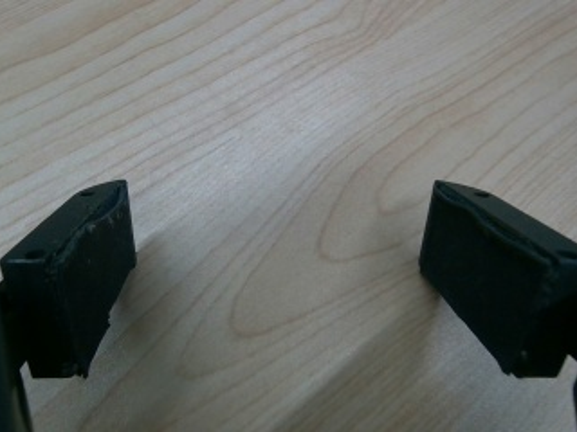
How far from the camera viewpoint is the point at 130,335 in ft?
0.296

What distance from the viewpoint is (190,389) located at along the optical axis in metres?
0.087

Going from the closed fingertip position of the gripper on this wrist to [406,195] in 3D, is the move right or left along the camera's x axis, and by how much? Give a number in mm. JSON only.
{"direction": "right", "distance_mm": 34}

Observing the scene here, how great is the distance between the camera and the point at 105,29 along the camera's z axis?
0.430ft

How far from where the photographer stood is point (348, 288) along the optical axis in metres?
0.100

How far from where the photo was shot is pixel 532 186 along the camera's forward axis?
0.388 ft

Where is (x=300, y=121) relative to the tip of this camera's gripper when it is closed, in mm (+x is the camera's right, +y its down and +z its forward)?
(4, -31, 9)

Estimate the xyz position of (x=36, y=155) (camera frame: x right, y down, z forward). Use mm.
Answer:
(-74, -18, 108)

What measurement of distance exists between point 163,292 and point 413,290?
6.3 centimetres

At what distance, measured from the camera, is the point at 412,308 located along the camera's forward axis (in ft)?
0.327

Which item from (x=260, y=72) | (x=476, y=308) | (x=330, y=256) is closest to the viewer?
(x=476, y=308)

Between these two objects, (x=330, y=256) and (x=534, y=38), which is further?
(x=534, y=38)

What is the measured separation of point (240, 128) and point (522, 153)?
0.084 m

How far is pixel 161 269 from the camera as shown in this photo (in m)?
0.098

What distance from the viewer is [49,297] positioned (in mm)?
57

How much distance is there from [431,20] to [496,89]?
3.5 centimetres

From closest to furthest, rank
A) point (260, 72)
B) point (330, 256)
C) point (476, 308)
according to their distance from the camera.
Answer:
point (476, 308)
point (330, 256)
point (260, 72)

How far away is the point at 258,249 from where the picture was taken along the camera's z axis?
0.103m

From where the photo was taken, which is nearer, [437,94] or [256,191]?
[256,191]

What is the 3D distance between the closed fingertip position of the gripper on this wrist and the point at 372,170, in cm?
3.0

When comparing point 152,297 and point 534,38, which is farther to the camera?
point 534,38

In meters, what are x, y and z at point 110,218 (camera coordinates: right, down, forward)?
(-0.035, 0.001, 0.074)

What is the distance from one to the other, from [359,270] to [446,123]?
0.057 metres

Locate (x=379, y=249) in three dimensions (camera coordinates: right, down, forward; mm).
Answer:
(24, 9, 106)

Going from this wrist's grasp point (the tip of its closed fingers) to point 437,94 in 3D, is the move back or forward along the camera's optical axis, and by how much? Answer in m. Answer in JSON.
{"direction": "forward", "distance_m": 0.018}

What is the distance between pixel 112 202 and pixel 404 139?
86 millimetres

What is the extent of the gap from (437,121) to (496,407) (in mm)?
80
